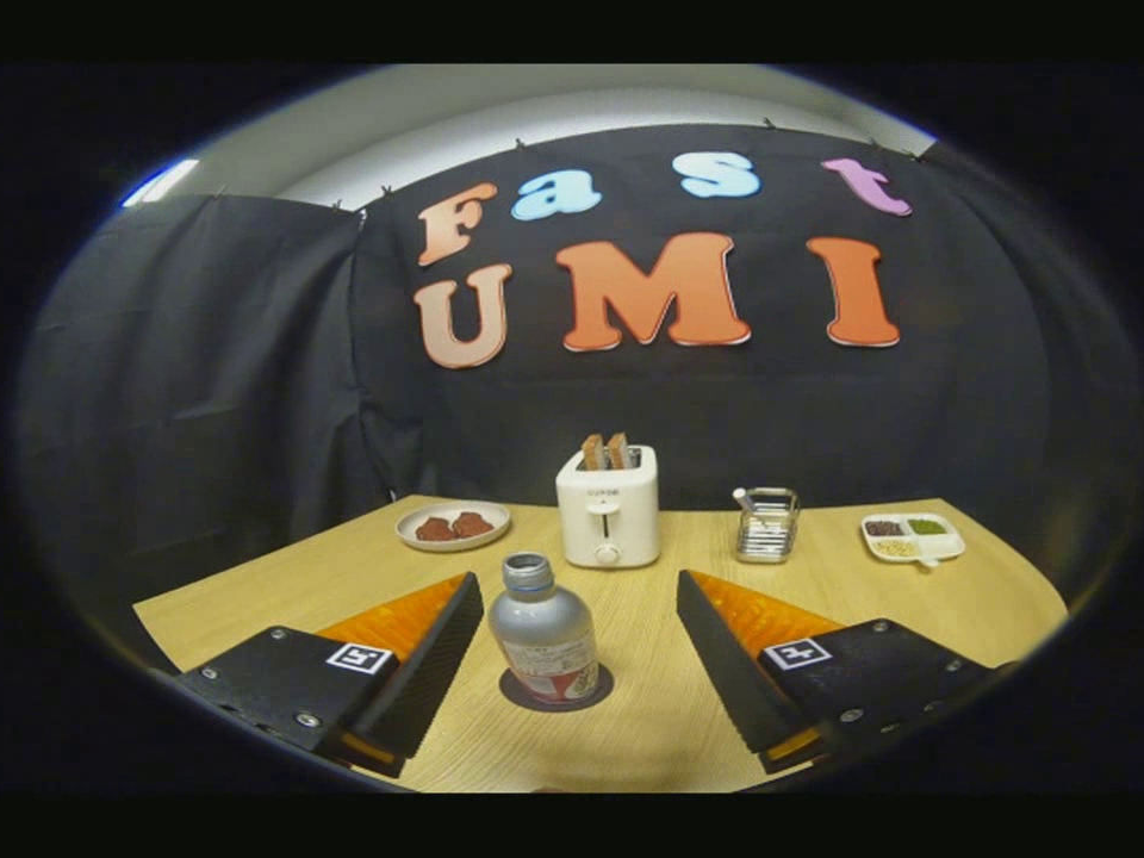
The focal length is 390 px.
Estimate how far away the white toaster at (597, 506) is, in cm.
52.5
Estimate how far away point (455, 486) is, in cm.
108.2
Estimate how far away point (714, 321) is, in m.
0.706
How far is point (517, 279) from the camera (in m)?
0.836
